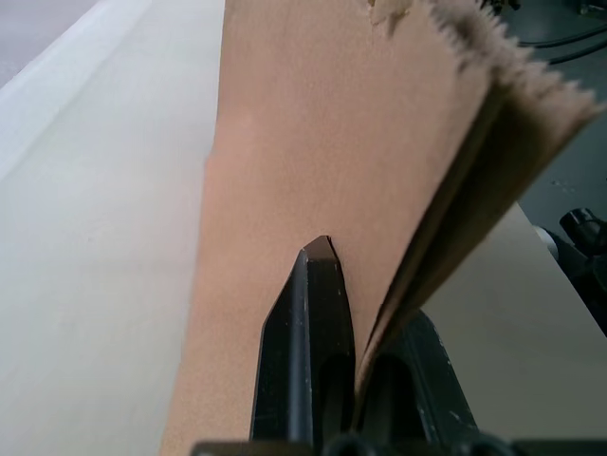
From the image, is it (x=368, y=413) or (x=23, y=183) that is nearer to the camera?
(x=368, y=413)

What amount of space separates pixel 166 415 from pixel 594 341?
0.604ft

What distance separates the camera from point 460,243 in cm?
6.9

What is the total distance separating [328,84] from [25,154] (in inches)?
8.35

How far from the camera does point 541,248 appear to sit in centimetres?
20.4

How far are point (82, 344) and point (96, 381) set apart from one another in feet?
0.057

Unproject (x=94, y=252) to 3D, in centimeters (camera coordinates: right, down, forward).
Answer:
(-9.8, 1.0, 17.5)

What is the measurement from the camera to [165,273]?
17.0 cm

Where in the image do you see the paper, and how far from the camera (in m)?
(323, 123), 0.097 m

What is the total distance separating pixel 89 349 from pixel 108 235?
0.060 metres

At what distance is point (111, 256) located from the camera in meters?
0.175

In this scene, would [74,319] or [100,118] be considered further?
[100,118]

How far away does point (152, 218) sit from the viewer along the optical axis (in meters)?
0.192

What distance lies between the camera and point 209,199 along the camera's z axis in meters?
0.189

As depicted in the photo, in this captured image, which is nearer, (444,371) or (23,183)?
(444,371)

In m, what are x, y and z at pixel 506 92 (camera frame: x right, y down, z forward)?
(0.030, -0.021, 0.055)

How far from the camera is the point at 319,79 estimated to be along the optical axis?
9.8 cm

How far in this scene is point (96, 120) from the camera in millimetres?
248
